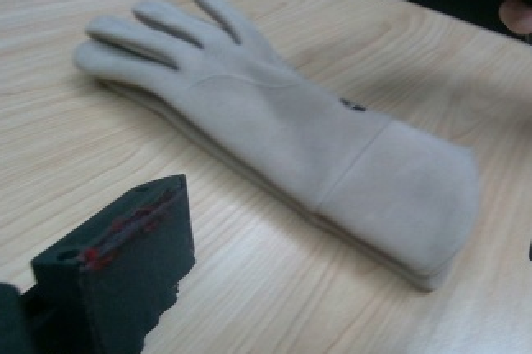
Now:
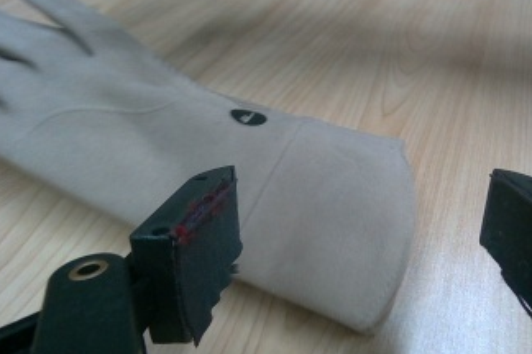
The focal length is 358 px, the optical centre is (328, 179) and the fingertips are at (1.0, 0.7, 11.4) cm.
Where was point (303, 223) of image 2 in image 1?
[386, 187]
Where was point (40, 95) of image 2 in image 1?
[202, 63]
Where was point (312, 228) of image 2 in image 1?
[392, 194]
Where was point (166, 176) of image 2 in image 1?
[283, 134]
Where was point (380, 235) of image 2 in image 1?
[448, 208]
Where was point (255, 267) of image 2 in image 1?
[343, 212]
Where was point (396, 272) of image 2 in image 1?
[461, 236]
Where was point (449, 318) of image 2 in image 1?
[496, 296]
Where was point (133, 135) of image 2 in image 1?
[263, 102]
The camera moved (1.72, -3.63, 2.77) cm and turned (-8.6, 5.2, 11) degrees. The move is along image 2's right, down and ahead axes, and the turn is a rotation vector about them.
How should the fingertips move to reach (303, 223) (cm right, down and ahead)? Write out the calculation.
In image 1: (386, 187)
Lens distortion: small
Without the rotation = (386, 187) rotated by (8.6, -5.2, -11) degrees = (349, 125)
Disparity in y = 125 - 223 = -98 px
Pixels from centre = 125 - 179 = -54 px
Depth = (focal length * move down - pixels from centre * move ahead) / disparity = (358 * (-3.63) - (-54) * 2.77) / (-98) = (-1299.54 - (-149.58)) / (-98) = -1149.96 / (-98) = 11.7 cm
Right of the camera = (x - centre x) * depth / focal length = (303 - 328) * 11.7 / 358 = -0.8 cm
Down from the camera = (y - centre y) * depth / focal length = (223 - 179) * 11.7 / 358 = 1.4 cm
From the fingertips = (right, down, depth) - fingertips = (-0.8, 1.4, 11.7) - (1.0, 0.7, 11.4) = (-1.8, 0.7, 0.3) cm
If I closed now, would that point be between the fingertips? yes
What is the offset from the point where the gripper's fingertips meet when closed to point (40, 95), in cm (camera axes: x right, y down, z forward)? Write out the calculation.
In image 1: (202, 63)
Lens distortion: small
Without the rotation = (202, 63) rotated by (8.6, -5.2, -11) degrees = (128, 27)
Disparity in x = 128 - 40 = 88 px
Pixels from centre = 128 - 328 = -200 px
Depth = (focal length * move right - pixels from centre * move ahead) / disparity = (358 * 1.72 - (-200) * 2.77) / 88 = (615.76 - (-554)) / 88 = 1169.76 / 88 = 13.3 cm
Right of the camera ~ -10.9 cm
Down from the camera ~ -3.1 cm
From the fingertips = (right, down, depth) - fingertips = (-10.9, -3.1, 13.3) - (1.0, 0.7, 11.4) = (-11.9, -3.8, 1.9) cm
If I closed now, would that point be between the fingertips? no
